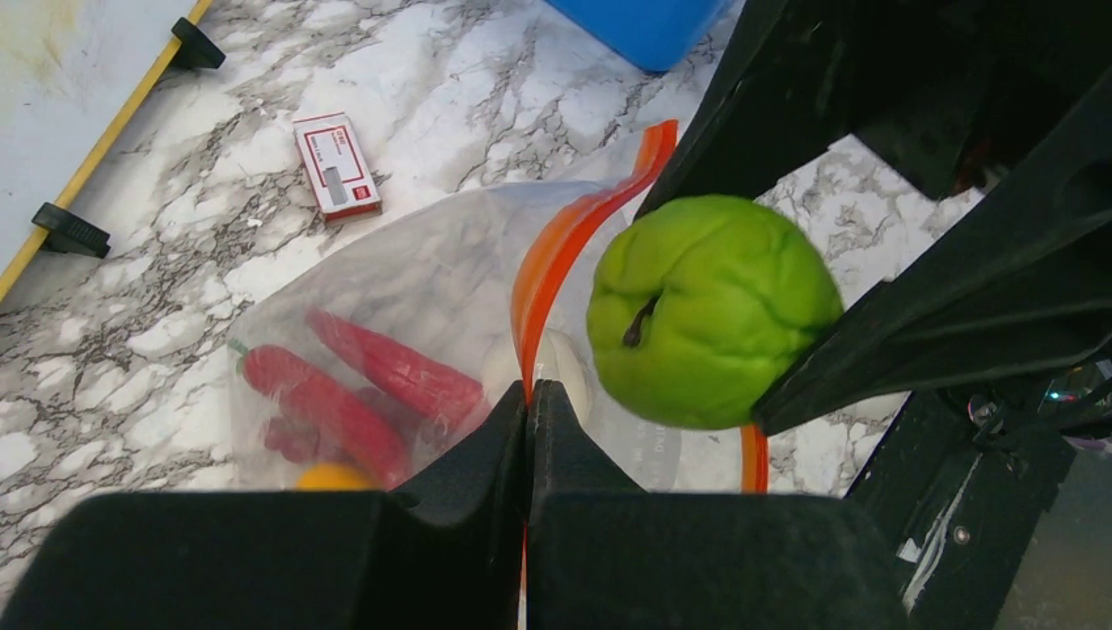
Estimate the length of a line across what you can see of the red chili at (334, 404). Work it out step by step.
Actual size ≈ 2.4 cm
Edge pixels: (318, 427), (347, 388)
Size in pixels = √((347 - 318)² + (427 - 388)²) = 49 px
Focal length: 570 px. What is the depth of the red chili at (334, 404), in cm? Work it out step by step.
Depth = focal length × actual size / size in pixels = 570 × 2.4 / 49 = 27.9 cm
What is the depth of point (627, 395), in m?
0.149
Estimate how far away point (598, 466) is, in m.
0.089
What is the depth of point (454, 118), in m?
0.419
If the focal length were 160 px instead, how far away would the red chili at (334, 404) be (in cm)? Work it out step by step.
Depth = focal length × actual size / size in pixels = 160 × 2.4 / 49 = 7.8 cm
